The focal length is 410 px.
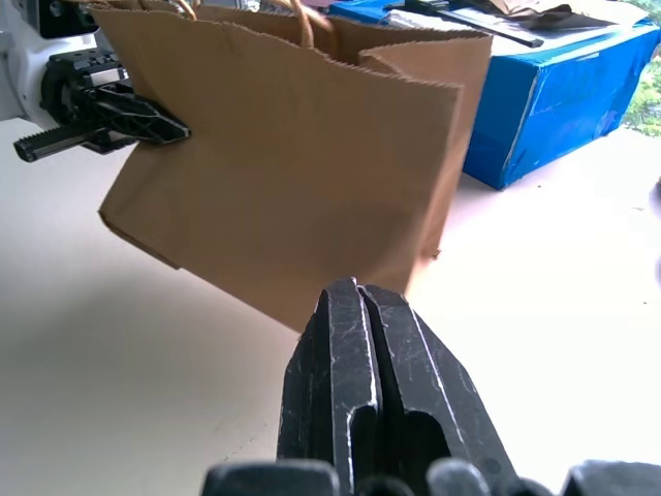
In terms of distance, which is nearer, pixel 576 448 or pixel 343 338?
pixel 343 338

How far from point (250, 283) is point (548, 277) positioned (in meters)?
0.242

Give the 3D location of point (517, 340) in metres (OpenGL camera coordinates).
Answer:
(0.131, -0.063, -0.276)

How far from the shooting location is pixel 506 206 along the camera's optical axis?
0.394 meters

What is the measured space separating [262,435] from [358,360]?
19.4 centimetres

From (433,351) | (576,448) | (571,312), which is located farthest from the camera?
(571,312)

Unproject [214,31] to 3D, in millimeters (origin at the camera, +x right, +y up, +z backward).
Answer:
(-48, 94, -173)

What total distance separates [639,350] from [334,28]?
28.2cm

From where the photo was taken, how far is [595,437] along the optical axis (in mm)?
226

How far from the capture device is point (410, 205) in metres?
0.168

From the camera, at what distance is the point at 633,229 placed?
37.0 cm

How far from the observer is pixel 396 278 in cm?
18.0

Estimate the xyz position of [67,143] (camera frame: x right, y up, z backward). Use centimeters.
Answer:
(-15.2, 6.2, -23.5)

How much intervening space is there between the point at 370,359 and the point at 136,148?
0.228 m

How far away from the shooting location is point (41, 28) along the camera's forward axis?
9.28 inches

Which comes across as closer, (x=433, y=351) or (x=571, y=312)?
(x=433, y=351)

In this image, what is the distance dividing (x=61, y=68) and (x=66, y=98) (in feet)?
0.057

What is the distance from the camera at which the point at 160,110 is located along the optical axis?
22.4cm

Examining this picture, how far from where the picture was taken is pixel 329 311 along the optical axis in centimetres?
7.4

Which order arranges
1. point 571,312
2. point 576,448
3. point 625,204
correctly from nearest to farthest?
point 576,448
point 571,312
point 625,204

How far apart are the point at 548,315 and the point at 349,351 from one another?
0.278 m

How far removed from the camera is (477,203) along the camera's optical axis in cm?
39.4

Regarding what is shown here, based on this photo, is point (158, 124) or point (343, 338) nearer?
point (343, 338)
